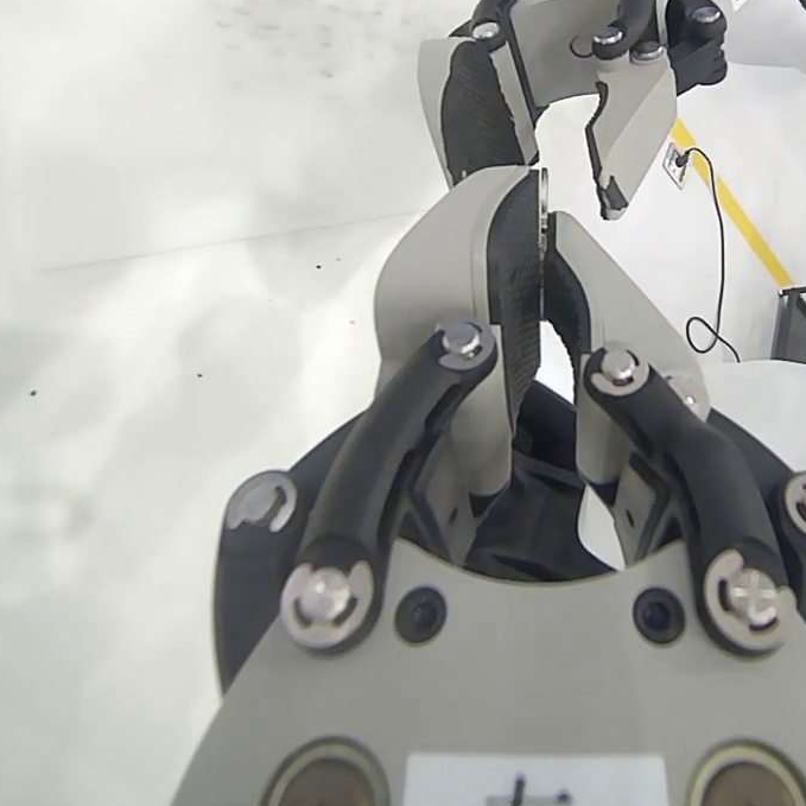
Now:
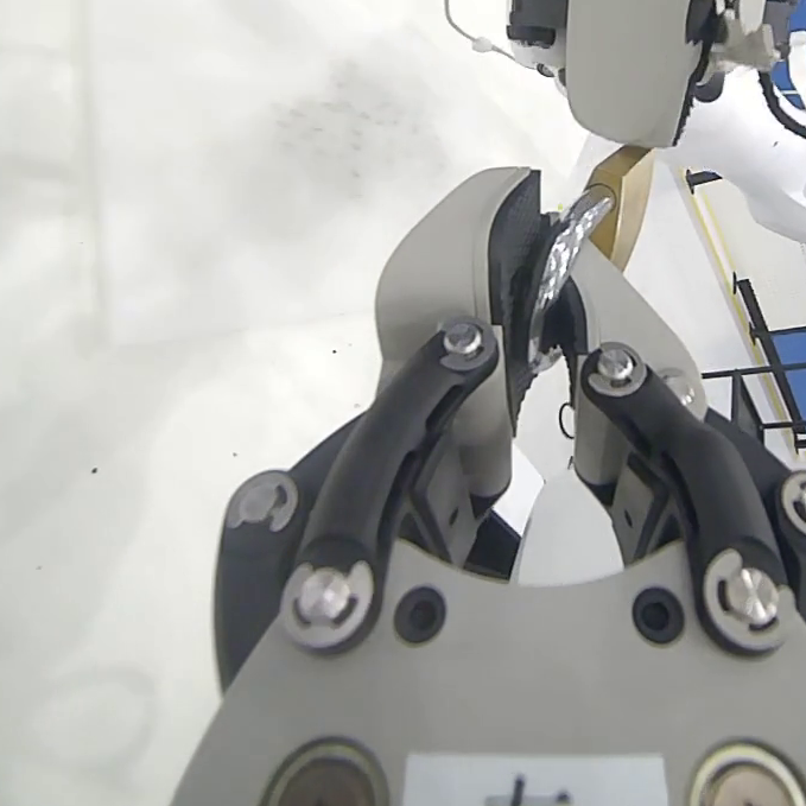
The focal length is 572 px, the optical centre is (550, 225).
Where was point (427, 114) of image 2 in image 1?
[423, 2]
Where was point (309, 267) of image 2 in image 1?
[273, 178]
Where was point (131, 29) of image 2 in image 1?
out of view
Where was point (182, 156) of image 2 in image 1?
[100, 68]
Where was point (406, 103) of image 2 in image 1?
out of view
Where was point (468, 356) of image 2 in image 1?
on the gripper
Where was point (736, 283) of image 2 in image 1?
out of view
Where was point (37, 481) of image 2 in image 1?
out of view
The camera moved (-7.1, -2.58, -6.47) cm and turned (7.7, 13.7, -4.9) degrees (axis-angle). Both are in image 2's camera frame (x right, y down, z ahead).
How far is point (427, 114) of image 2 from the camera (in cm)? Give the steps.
Match in image 1: (423, 2)
Lens distortion: small
Corrected for the turn = (423, 2) rotated by (-7.7, -13.7, 4.9) degrees = (296, 57)
Shift in x = 296 − 427 = -131 px
Pixels from centre = 296 − 550 = -254 px
Depth = (focal length × move right − pixels from centre × move ahead) / shift = (572 × (-7.1) − (-254) × (-6.47)) / (-131) = (-4061.2 − 1643.38) / (-131) = -5704.58 / (-131) = 43.5 cm
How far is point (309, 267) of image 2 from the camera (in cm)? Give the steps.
Match in image 1: (273, 178)
Lens distortion: small
Corrected for the turn = (273, 178) rotated by (-7.7, -13.7, 4.9) degrees = (83, 220)
Shift in x = 83 − 309 = -226 px
Pixels from centre = 83 − 550 = -467 px
Depth = (focal length × move right − pixels from centre × move ahead) / shift = (572 × (-7.1) − (-467) × (-6.47)) / (-226) = (-4061.2 − 3021.49) / (-226) = -7082.69 / (-226) = 31.3 cm
